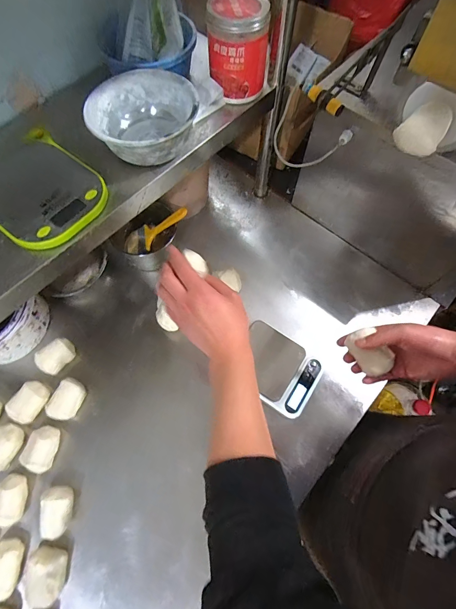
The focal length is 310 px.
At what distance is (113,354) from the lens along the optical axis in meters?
0.669

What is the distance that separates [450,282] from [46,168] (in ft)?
2.752

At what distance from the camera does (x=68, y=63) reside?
1.716ft

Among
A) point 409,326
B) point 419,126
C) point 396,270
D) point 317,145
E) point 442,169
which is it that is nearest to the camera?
point 419,126

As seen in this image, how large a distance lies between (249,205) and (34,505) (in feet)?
2.620

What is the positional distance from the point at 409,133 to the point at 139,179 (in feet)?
1.257

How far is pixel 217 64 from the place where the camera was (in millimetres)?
499

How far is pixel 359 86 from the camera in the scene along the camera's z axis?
0.536 metres

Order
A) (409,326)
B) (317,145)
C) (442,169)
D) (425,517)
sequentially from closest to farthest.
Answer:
1. (425,517)
2. (409,326)
3. (442,169)
4. (317,145)

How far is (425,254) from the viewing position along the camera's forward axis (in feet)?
2.206

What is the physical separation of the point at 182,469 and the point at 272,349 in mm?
290

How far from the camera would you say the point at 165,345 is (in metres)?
0.674

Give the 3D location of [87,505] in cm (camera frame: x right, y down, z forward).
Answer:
(-25.7, 36.6, 57.7)

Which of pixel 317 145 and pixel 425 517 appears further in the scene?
pixel 317 145

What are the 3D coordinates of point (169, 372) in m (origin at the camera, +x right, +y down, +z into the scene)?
(-0.125, 0.142, 0.664)

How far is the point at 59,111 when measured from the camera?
1.853ft

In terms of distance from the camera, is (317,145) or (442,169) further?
(317,145)

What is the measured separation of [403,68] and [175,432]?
2.395ft

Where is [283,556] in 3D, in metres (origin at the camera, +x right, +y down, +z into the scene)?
(0.045, 0.207, 0.264)

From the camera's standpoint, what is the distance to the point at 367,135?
1.829 feet

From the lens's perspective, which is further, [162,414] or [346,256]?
[346,256]

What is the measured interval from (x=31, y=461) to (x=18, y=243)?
39.8cm

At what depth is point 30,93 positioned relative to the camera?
1.731 feet
